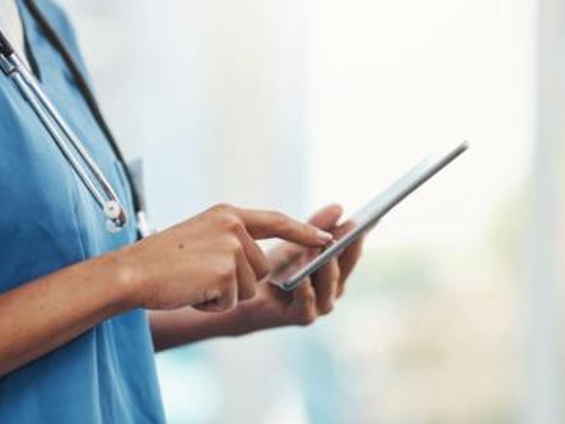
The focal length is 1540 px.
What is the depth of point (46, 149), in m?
1.162
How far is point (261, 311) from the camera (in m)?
1.427
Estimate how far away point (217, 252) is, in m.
1.125
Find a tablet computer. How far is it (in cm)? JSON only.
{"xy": [364, 219], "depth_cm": 129.0}
